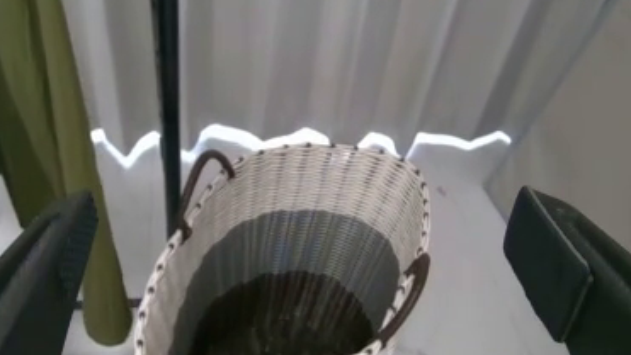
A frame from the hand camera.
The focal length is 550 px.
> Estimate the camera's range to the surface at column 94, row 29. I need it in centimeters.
It's about 128.6 centimeters away.
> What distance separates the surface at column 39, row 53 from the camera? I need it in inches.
Somewhere near 18.9 inches.
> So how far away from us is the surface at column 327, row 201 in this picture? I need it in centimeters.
98.7 centimeters.
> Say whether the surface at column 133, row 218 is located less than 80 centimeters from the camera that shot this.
Nope
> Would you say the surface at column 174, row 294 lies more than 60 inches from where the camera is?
Nope
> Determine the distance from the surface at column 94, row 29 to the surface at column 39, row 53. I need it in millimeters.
Looks like 886 millimeters.
